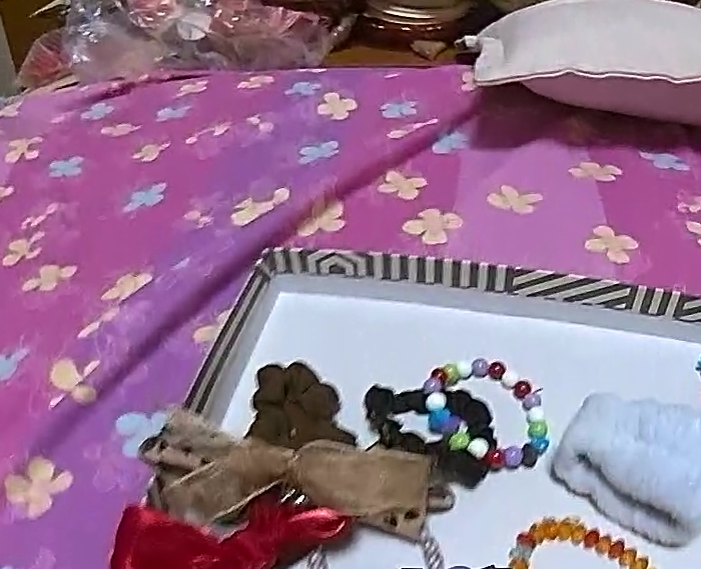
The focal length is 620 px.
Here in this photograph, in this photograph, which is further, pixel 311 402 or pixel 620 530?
pixel 311 402

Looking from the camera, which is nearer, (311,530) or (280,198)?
(311,530)

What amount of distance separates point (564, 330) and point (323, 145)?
0.296m

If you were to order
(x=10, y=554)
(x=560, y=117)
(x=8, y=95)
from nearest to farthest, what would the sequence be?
(x=10, y=554) → (x=560, y=117) → (x=8, y=95)

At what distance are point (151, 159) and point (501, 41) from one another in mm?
339

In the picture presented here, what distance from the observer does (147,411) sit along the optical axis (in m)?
0.335

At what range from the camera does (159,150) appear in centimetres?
58.1

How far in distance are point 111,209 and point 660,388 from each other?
1.482ft

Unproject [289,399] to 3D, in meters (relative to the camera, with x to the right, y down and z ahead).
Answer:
(-0.030, 0.055, 0.297)

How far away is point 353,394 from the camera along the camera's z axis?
32.6 cm

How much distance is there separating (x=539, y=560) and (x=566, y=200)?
29.9 centimetres

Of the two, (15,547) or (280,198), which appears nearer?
(15,547)

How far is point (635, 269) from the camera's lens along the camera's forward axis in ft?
1.285

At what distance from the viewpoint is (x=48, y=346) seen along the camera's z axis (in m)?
0.391

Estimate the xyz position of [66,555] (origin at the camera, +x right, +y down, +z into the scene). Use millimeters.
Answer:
(-152, 127, 270)

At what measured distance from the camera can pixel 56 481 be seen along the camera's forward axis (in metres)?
0.305

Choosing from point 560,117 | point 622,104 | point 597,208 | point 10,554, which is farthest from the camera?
point 560,117

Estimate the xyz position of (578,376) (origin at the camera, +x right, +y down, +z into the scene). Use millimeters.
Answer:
(125, 48, 319)

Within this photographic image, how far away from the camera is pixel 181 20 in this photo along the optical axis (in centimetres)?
83.1

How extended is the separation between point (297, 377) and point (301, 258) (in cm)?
8.7

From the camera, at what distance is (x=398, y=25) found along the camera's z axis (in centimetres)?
81.8

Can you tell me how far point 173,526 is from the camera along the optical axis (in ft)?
0.769

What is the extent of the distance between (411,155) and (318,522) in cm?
35.4
